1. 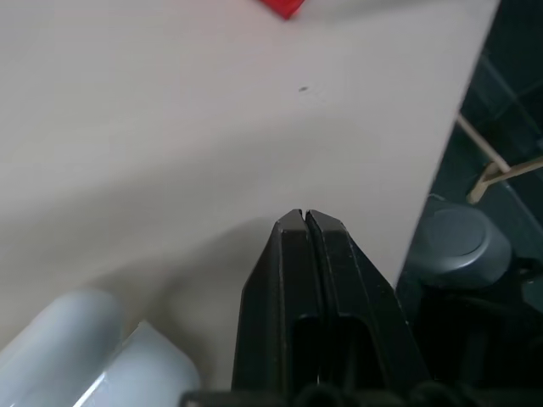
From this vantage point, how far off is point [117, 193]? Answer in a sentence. Relative to the camera, point [117, 193] sits at a depth of 112 mm.
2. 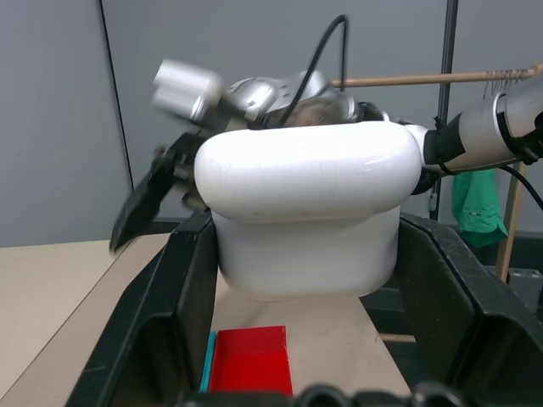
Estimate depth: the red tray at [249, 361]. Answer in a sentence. By my estimate, the red tray at [249, 361] is 333 mm from the camera.
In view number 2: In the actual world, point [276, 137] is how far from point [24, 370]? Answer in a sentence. As the crow flies, point [276, 137] to point [24, 370] is 424 mm.
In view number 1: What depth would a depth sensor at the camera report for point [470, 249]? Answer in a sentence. The range from the camera to point [470, 249] is 346 mm.
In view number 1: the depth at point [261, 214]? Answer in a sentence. From where the picture was taken, point [261, 214] is about 125 mm away.
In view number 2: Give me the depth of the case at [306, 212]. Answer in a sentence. The case at [306, 212] appears at a camera distance of 77 mm.
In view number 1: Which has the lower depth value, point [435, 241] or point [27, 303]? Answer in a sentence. Of point [27, 303] and point [435, 241], the one nearer the lens is point [27, 303].
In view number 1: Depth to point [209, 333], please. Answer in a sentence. The camera's distance to point [209, 333] comes out to 106 mm.
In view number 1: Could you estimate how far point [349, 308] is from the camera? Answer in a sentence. Point [349, 308] has a depth from the camera of 59 mm.
